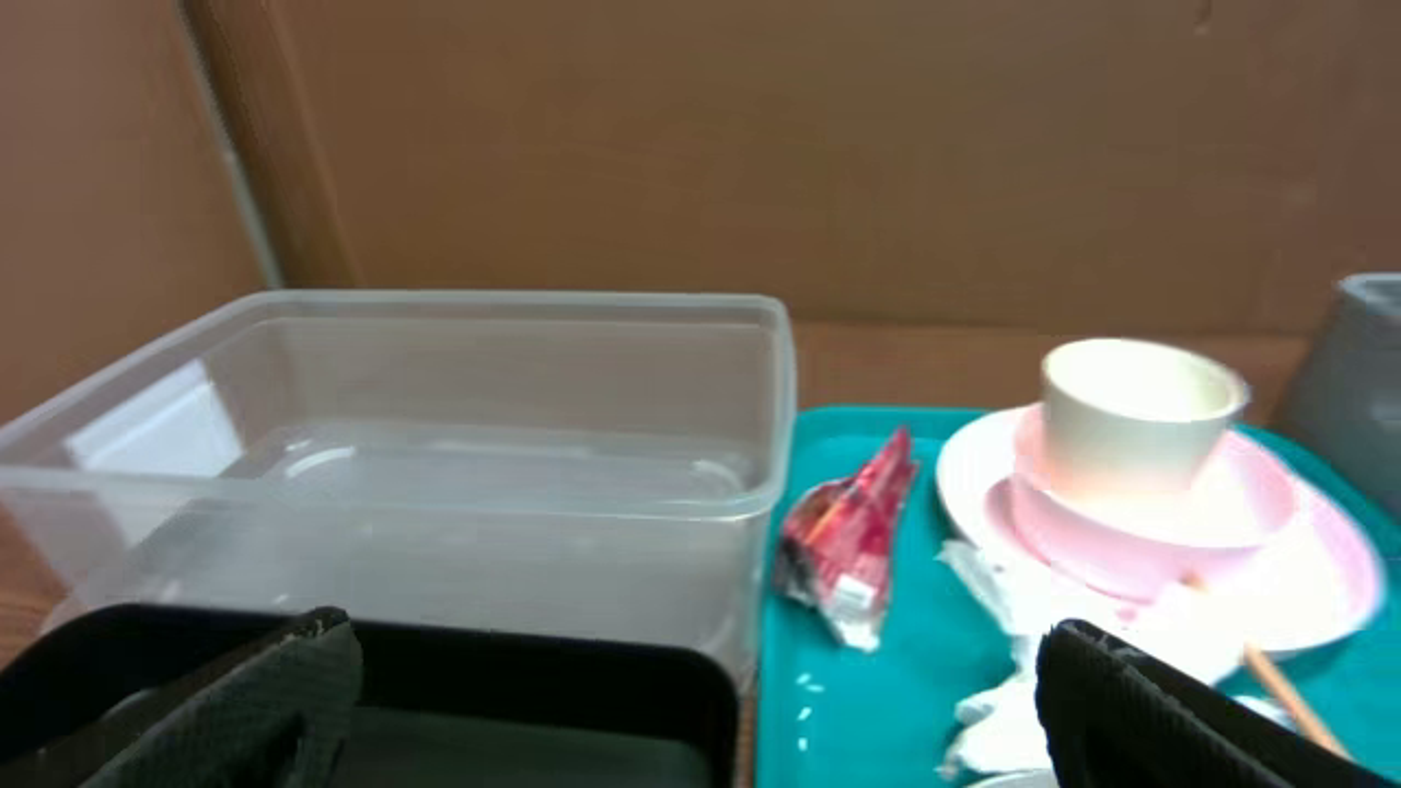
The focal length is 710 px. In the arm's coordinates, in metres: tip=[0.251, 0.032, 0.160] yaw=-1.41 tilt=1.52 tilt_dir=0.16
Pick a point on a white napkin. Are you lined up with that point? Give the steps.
White napkin: at (1029, 594)
Going straight down, the gripper lands: below the image
Error right in the image ≈ 0.124 m
Error up in the image ≈ 0.134 m
Image right, in the arm's axes = (cos(yaw), sin(yaw)) = (cos(-1.41), sin(-1.41)) = (0.160, -0.987)
Image up, in the arm's axes = (-sin(yaw), cos(yaw)) = (0.987, 0.160)
Move = error right × image right + error up × image up = 0.124 × (0.160, -0.987) + 0.134 × (0.987, 0.160) = (0.152, -0.101) m
New position = tip + move = (0.251, 0.032) + (0.152, -0.101) = (0.403, -0.069) m
Distance to move = √(0.152² + (-0.101)²) = 0.182 m
Lined up (within 0.02 m)? 0.182 ≥ 0.02, so no
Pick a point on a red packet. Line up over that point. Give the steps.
Red packet: at (843, 517)
Going straight down, the gripper lands: below the image
Error right in the image ≈ 0.067 m
Error up in the image ≈ 0.207 m
Image right, in the arm's axes = (cos(yaw), sin(yaw)) = (cos(-1.41), sin(-1.41)) = (0.160, -0.987)
Image up, in the arm's axes = (-sin(yaw), cos(yaw)) = (0.987, 0.160)
Move = error right × image right + error up × image up = 0.067 × (0.160, -0.987) + 0.207 × (0.987, 0.160) = (0.215, -0.033) m
New position = tip + move = (0.251, 0.032) + (0.215, -0.033) = (0.466, -0.001) m
Distance to move = √(0.215² + (-0.033)²) = 0.218 m
Already lined up (within 0.02 m)? 0.218 ≥ 0.02, so no
